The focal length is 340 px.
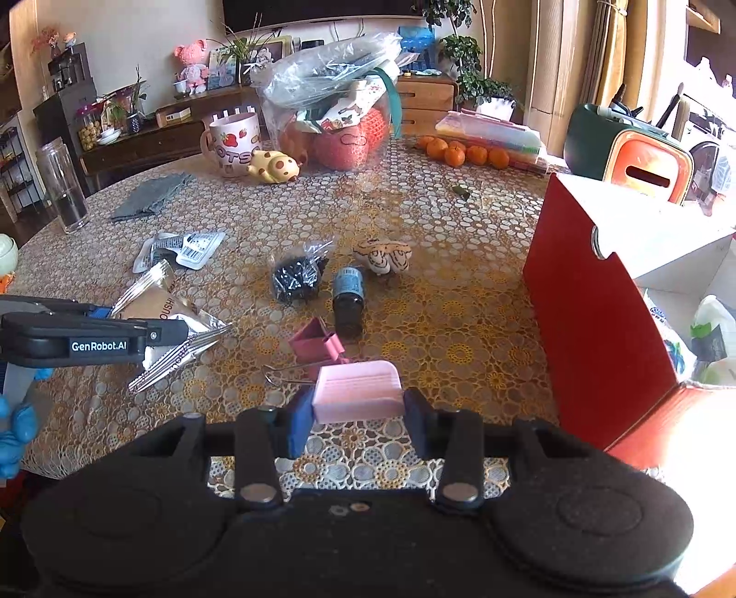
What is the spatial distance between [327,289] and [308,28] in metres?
1.988

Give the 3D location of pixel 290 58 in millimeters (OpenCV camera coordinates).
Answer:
(-103, -375, 393)

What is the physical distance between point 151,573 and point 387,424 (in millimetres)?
189

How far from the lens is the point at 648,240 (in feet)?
0.823

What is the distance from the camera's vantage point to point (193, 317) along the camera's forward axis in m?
0.233

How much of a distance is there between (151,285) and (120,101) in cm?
245.6

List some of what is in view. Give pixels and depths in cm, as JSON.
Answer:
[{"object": "red box", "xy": [593, 317], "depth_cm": 17.4}, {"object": "pink ribbed block", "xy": [357, 391], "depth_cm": 13.1}]

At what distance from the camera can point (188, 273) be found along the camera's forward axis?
333 millimetres

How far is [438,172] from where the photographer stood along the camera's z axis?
1.577 feet

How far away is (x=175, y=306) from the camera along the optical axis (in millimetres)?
224

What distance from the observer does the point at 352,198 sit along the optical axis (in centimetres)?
42.6

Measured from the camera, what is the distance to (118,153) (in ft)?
5.570

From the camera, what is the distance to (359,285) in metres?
0.273

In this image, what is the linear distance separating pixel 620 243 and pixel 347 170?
38.8 centimetres

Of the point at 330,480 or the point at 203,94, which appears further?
the point at 203,94

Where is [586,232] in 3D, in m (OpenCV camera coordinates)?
(0.148, -0.053, 0.186)

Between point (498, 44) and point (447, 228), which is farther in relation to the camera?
point (498, 44)

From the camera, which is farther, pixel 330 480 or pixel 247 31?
pixel 247 31
